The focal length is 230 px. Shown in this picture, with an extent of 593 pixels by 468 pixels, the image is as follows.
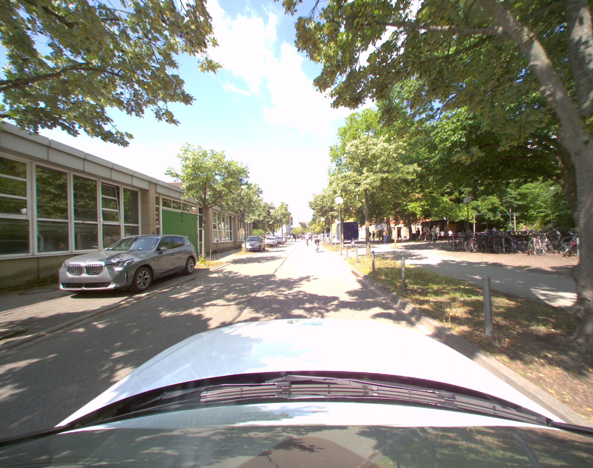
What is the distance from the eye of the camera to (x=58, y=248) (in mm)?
9567

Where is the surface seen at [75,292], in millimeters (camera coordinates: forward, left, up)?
(6807, 6488, -1707)

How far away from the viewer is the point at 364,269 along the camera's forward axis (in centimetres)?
879

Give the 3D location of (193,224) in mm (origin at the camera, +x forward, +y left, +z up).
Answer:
(18239, 8186, 732)

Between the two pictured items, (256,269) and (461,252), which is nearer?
(256,269)

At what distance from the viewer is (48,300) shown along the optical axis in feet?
19.7

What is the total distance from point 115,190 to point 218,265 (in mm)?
6037

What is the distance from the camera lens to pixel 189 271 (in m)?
9.37

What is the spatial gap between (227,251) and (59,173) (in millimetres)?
16352

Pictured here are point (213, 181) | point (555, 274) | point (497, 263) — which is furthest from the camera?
point (213, 181)

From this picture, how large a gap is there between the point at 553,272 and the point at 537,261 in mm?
2182

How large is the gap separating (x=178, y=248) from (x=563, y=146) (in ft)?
32.8

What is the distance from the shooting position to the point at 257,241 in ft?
72.8

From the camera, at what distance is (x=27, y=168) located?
7.49 m

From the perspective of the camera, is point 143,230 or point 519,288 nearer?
point 519,288

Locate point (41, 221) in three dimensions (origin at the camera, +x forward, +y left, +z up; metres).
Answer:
(7.89, 8.63, 0.43)

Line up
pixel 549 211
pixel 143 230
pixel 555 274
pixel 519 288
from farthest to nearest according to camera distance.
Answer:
pixel 549 211
pixel 143 230
pixel 555 274
pixel 519 288

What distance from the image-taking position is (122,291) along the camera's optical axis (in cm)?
686

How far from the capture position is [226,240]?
2535 cm

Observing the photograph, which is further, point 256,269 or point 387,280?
point 256,269

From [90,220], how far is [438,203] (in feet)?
111

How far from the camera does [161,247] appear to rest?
7.80 m

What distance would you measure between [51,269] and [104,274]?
407 cm
